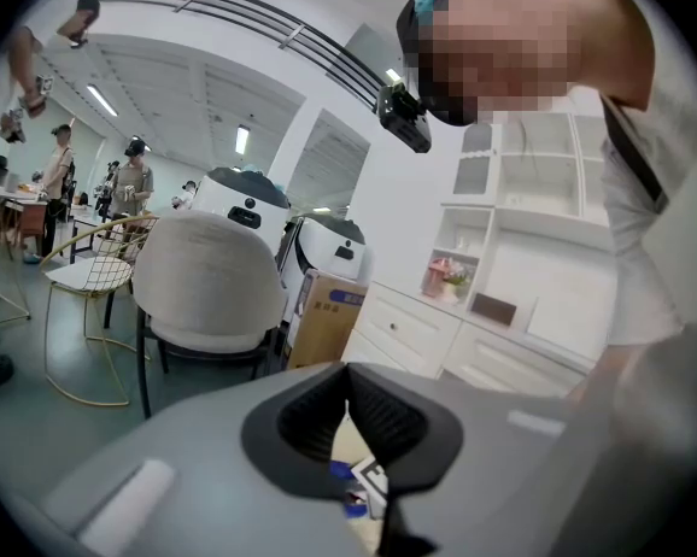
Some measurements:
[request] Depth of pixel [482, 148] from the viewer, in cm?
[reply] I'd say 73.5 cm.
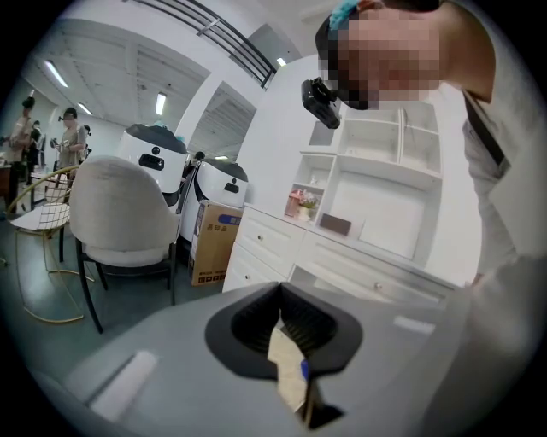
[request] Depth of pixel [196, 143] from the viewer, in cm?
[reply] I'd say 442.3 cm.
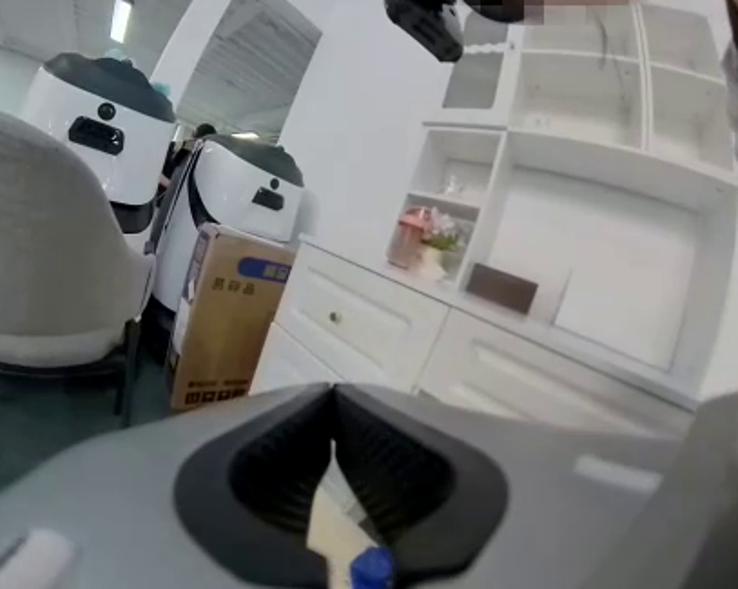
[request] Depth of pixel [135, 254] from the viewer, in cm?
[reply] I'd say 32.7 cm.
